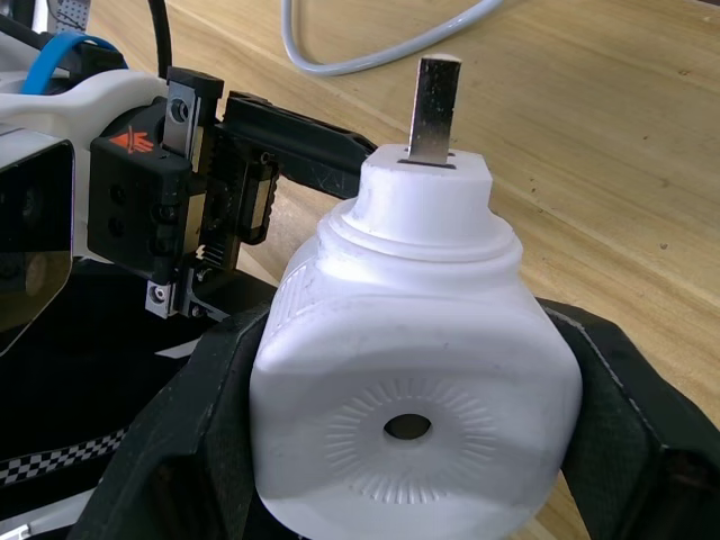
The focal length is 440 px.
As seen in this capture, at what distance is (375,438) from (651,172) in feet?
0.570

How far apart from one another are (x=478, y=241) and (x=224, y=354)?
0.045 meters

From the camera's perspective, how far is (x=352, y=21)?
26.1cm

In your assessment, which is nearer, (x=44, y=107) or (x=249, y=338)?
(x=249, y=338)

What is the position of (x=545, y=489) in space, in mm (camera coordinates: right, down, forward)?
(34, 40, 79)

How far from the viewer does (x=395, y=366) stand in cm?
6.7

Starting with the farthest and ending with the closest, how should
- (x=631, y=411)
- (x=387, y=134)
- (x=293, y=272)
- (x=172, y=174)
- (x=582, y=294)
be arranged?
(x=387, y=134)
(x=582, y=294)
(x=172, y=174)
(x=293, y=272)
(x=631, y=411)

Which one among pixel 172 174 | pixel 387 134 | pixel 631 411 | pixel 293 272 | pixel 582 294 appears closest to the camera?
pixel 631 411

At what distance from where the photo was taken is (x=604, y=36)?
19.3 cm

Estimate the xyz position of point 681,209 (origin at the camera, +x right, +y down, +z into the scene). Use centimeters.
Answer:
(13.1, -2.4, 17.6)

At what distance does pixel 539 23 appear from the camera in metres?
0.207

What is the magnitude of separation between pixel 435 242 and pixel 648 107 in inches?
6.69

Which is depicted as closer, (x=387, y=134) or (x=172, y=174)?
(x=172, y=174)

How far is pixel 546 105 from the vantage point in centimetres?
20.4

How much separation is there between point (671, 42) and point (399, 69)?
12.8 centimetres

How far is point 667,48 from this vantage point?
0.181 metres

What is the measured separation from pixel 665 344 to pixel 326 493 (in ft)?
0.544

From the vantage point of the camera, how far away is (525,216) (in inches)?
8.30

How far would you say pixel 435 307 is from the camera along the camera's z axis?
6.6 centimetres

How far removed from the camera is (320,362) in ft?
0.213

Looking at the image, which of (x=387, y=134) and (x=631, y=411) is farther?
(x=387, y=134)

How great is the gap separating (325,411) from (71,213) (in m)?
0.086

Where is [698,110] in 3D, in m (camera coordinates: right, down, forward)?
(0.136, -0.063, 0.173)
